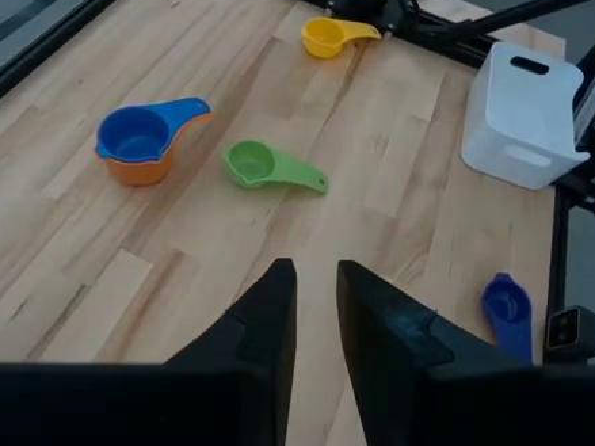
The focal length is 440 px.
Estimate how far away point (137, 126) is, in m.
0.518
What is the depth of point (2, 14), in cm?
184.2
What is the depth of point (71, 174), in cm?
51.7
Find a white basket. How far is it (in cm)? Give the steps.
Pixel: (518, 129)
Endpoints: (469, 98), (572, 134)
Span in pixels = √((572 - 469)² + (134 - 98)²) = 109 px
Physical span ≈ 14.5 cm
Depth = focal length × physical span / span in pixels = 440 × 14.5 / 109 = 58.5 cm
